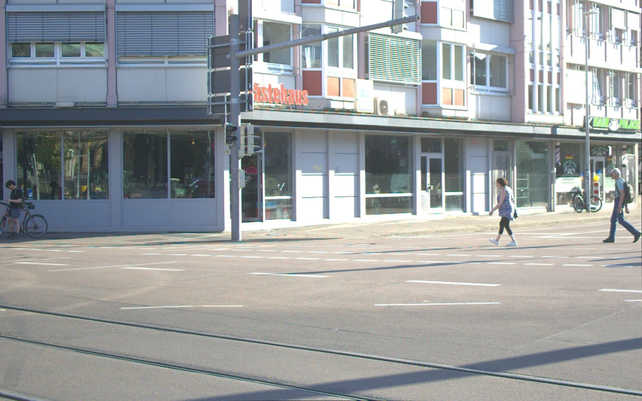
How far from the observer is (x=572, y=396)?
836 centimetres

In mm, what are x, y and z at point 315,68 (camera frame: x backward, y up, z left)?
(-38142, 4233, 98)

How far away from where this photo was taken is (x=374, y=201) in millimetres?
40258

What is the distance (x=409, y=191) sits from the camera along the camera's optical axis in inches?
1707

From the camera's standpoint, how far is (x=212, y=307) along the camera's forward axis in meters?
13.7

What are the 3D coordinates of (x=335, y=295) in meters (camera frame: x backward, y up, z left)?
(-14.97, -1.29, -0.22)

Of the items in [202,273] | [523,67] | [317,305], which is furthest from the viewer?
[523,67]

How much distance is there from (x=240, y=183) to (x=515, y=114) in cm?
1631

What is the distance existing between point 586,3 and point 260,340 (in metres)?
43.1

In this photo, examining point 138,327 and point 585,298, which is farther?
point 585,298

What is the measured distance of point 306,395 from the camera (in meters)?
8.48

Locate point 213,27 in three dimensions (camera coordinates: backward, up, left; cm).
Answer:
(-3431, 503, 314)

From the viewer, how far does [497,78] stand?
4646 centimetres

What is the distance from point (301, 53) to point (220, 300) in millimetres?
23690

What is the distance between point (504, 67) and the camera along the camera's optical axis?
48.2 m

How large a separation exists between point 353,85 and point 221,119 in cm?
629

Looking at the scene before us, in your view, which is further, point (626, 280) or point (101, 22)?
point (101, 22)

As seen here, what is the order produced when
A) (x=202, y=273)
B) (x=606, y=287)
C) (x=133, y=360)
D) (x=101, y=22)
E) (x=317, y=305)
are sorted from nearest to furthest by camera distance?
(x=133, y=360) < (x=317, y=305) < (x=606, y=287) < (x=202, y=273) < (x=101, y=22)

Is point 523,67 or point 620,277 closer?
point 620,277

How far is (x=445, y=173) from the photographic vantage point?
4819 cm

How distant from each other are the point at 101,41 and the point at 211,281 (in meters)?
18.5

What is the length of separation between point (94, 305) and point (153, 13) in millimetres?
21251

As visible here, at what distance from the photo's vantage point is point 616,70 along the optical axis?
54046mm
